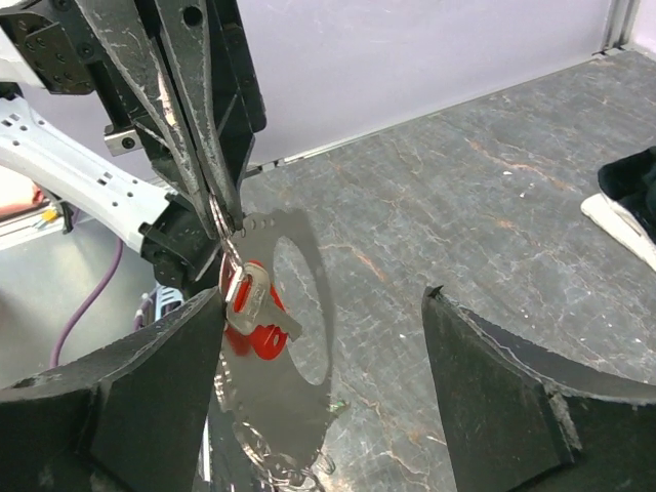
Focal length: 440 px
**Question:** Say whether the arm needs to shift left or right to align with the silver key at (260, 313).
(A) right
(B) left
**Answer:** B

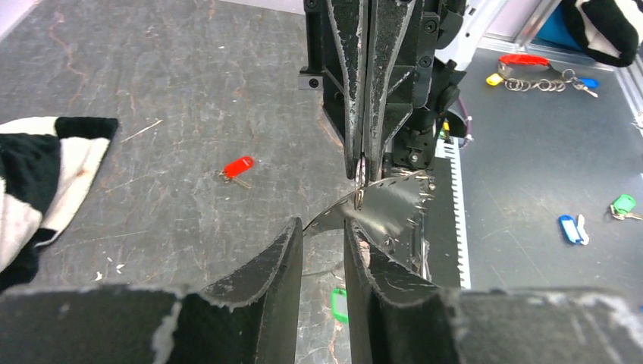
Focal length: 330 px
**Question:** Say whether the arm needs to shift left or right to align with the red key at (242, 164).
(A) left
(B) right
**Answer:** A

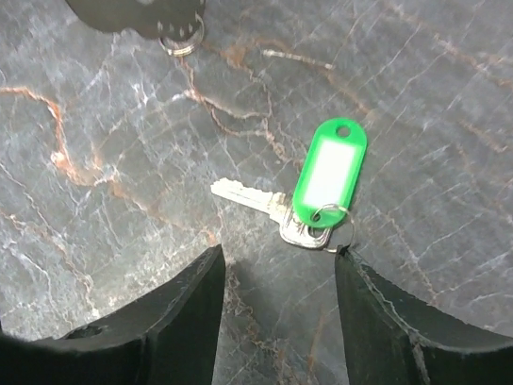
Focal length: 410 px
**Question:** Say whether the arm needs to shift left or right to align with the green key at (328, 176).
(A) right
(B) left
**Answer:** A

